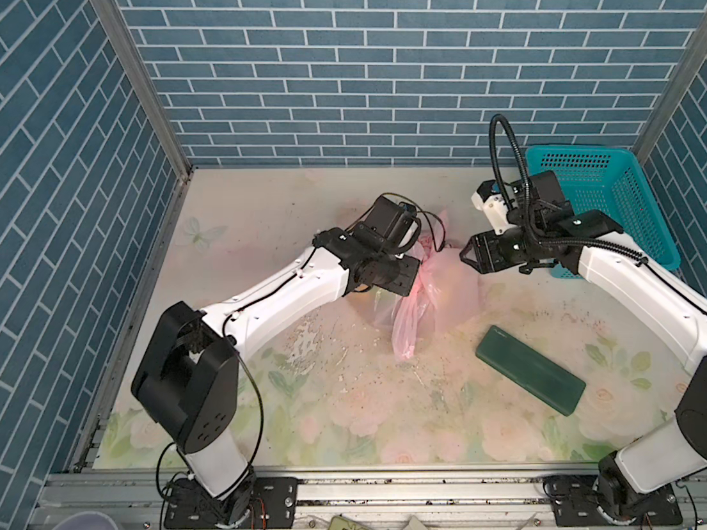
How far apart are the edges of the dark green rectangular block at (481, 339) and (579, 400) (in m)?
0.198
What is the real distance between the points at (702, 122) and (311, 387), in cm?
97.3
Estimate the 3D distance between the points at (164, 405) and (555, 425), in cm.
66.2
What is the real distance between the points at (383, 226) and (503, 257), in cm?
22.0
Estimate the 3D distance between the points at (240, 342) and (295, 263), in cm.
12.8
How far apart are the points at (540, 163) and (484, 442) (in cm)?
66.1
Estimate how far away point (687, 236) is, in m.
1.060
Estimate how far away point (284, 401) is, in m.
0.862
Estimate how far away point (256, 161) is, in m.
1.274
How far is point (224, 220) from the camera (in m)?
1.131
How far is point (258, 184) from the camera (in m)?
1.222
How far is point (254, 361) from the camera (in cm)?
90.5
